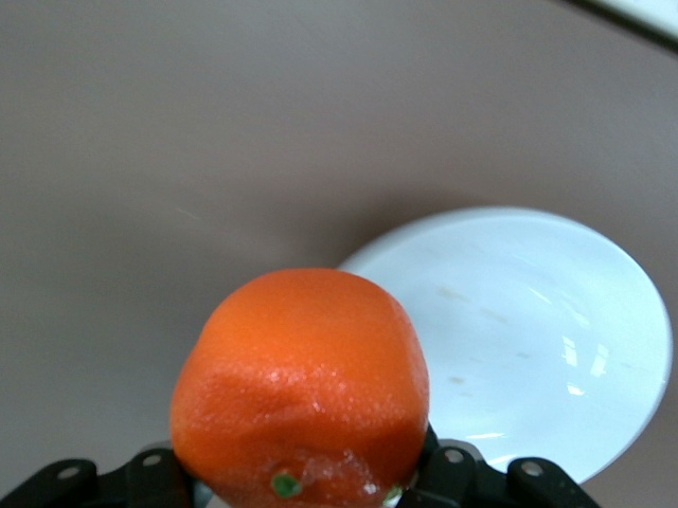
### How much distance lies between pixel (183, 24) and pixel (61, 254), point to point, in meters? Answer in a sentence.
The vector from pixel (183, 24) to pixel (61, 254) has a length of 0.158 m.

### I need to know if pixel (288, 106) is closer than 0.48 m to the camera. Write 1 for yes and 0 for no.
1

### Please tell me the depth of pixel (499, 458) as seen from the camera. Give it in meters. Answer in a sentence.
From where the picture was taken, pixel (499, 458) is about 0.284 m away.

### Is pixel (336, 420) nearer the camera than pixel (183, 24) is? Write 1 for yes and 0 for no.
1

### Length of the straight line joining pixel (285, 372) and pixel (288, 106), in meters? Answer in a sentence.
Pixel (288, 106) lies at a distance from pixel (285, 372) of about 0.166 m.

